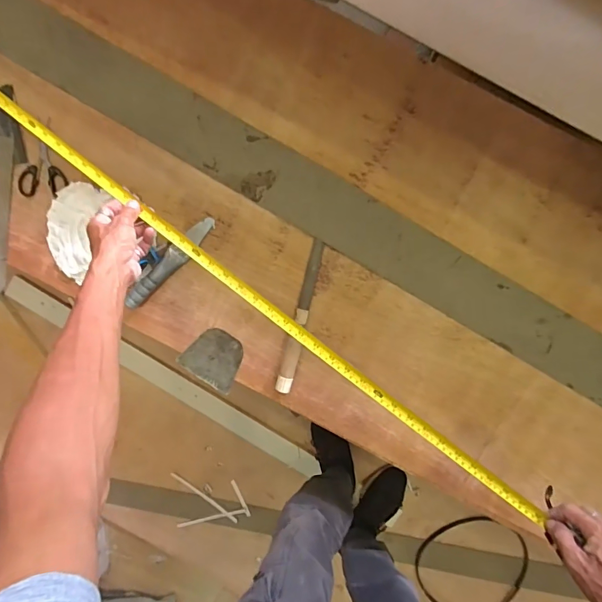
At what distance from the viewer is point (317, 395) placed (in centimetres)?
73.1

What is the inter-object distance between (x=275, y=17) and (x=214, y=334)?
20.42 inches

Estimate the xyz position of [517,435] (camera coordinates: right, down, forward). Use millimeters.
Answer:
(377, 235, 711)

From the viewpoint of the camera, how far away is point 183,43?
680 mm

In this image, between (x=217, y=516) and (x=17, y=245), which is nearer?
(x=17, y=245)

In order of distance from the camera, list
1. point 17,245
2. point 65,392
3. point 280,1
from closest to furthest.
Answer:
point 65,392 → point 280,1 → point 17,245

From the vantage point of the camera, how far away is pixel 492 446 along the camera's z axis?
715 millimetres

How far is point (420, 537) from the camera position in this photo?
43.62 inches

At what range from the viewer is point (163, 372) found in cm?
107.5

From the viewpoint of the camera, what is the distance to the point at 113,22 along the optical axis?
2.257ft

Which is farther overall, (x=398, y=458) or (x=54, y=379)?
(x=398, y=458)

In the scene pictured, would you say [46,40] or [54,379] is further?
[46,40]

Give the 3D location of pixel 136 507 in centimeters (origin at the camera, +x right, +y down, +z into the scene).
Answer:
(-46.7, 58.6, 114.6)

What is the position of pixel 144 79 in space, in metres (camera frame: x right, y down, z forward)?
(-0.257, -0.361, 0.692)

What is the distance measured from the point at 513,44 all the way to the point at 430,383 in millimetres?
495

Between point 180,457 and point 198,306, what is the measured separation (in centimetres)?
61.5

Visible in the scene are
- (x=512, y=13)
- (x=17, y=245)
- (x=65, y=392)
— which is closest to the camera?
(x=65, y=392)

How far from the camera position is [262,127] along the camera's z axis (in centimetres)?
68.7

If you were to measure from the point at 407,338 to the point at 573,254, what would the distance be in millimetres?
296

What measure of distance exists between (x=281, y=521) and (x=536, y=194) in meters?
0.736

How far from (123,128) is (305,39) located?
1.078ft

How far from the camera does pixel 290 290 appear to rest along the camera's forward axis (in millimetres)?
709

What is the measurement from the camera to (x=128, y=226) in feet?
1.689
